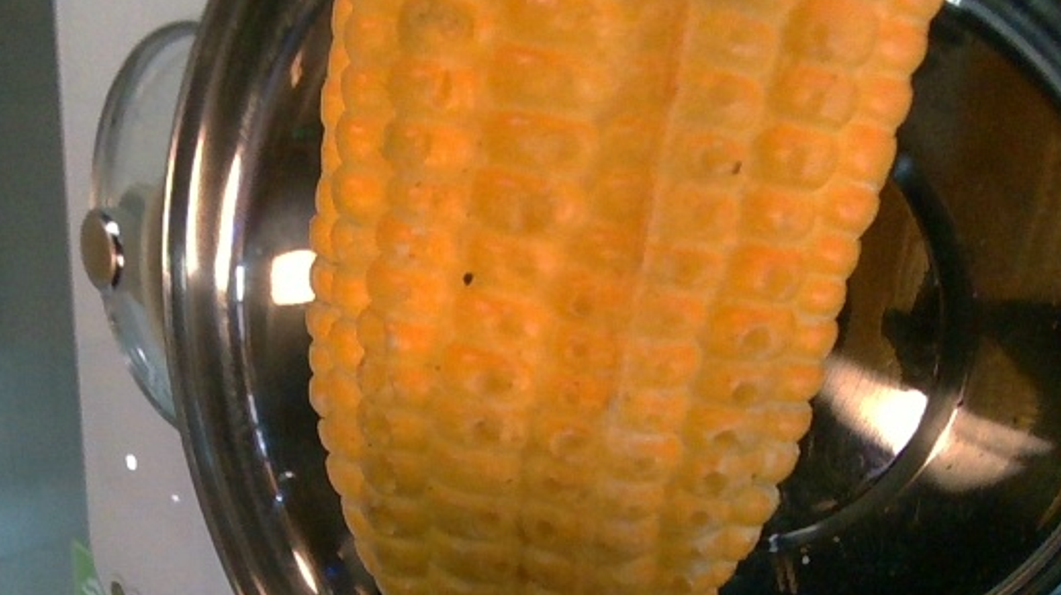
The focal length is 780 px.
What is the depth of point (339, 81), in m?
0.066
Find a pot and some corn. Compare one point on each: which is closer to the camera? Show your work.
Pot: pixel (237, 370), depth ≈ 20.2 cm
Corn: pixel (594, 329), depth ≈ 6.0 cm
Depths: 6.0 < 20.2
Answer: corn
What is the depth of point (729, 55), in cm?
5.7
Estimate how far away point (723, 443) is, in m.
0.063
